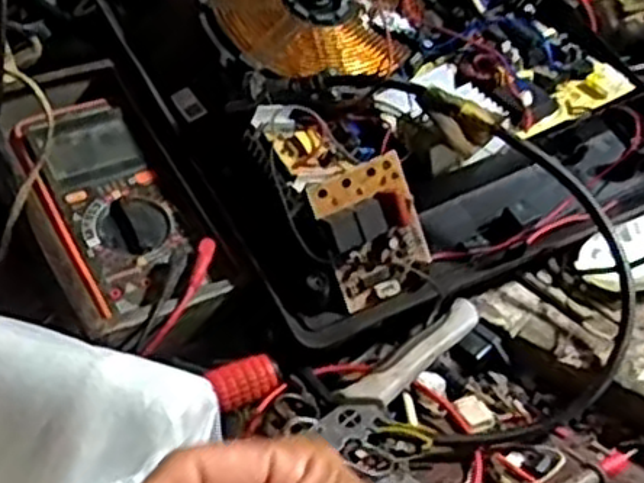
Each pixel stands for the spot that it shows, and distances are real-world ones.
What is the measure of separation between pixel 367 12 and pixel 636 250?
0.231 metres

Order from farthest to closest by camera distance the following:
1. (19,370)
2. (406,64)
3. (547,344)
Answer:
(406,64) > (547,344) > (19,370)

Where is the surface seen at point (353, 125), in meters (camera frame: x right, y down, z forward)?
(0.017, -0.069, 0.543)

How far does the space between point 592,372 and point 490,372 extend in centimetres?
5.3

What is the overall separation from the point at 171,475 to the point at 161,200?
0.303 m

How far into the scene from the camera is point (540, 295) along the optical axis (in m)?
0.531

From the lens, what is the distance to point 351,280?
1.684 feet

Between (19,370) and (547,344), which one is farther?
(547,344)

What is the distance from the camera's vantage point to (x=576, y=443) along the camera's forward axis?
1.564 feet

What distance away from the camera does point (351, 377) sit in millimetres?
504

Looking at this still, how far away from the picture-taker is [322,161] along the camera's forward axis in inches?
20.32

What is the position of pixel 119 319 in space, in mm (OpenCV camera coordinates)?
(-111, 43, 480)

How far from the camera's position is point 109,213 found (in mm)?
535

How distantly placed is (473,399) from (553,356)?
0.160ft

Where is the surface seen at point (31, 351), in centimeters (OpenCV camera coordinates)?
(-11.4, 4.3, 34.2)

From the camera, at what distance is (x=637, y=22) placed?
694mm

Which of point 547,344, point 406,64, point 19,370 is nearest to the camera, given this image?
point 19,370

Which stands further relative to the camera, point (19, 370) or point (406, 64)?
point (406, 64)

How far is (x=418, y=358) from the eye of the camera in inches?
18.81

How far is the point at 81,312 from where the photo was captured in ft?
1.538

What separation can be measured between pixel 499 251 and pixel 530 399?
88 mm

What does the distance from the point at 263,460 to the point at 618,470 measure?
0.242m

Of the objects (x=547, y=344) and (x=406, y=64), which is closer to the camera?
(x=547, y=344)
